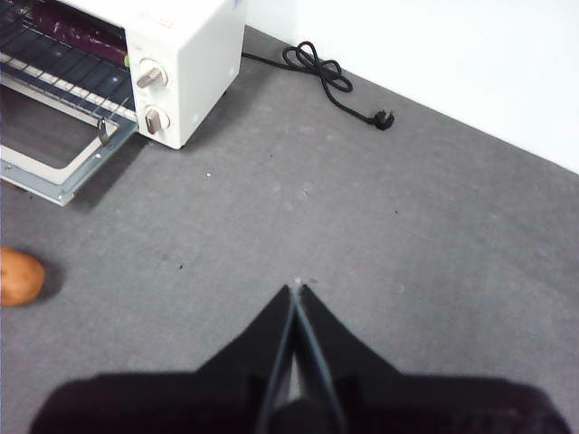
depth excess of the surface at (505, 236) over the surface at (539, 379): 4.9in
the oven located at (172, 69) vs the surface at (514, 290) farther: the surface at (514, 290)
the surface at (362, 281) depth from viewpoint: 23.0in
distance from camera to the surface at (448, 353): 21.9in
